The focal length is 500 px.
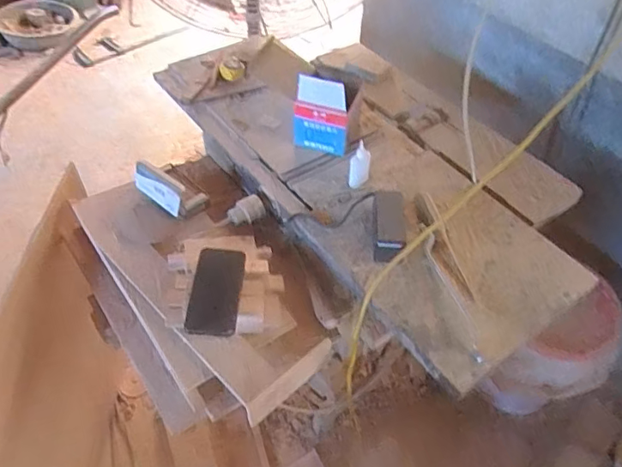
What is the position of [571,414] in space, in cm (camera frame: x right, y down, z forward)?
(70.8, 49.0, 134.4)

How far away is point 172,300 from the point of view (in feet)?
2.618

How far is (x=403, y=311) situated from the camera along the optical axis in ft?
2.577

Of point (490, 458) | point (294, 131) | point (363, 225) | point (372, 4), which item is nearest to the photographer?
point (363, 225)

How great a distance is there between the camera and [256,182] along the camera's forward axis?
3.306 feet

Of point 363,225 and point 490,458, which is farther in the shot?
point 490,458

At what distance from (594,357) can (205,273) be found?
0.880 metres

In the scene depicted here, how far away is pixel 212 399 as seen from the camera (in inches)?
30.03

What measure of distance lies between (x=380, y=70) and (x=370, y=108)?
0.504 ft

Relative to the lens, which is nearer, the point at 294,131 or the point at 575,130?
the point at 294,131

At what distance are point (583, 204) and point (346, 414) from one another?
0.816 meters

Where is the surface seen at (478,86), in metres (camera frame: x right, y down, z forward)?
(0.448, -0.394, 1.333)

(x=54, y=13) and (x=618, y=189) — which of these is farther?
(x=54, y=13)

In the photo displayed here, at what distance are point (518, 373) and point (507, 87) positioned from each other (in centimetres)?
70.8

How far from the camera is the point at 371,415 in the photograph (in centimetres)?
133.3

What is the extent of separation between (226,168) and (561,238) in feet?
2.950

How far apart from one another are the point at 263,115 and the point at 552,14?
695 millimetres

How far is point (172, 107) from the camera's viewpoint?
2.169 m

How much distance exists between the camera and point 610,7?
101.3cm

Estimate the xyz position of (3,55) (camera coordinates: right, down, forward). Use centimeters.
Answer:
(-136.5, -79.2, 227.6)

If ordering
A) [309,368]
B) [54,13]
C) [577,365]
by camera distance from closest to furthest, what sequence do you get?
1. [309,368]
2. [577,365]
3. [54,13]

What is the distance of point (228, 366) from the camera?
76.5cm

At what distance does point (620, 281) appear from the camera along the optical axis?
4.202 ft
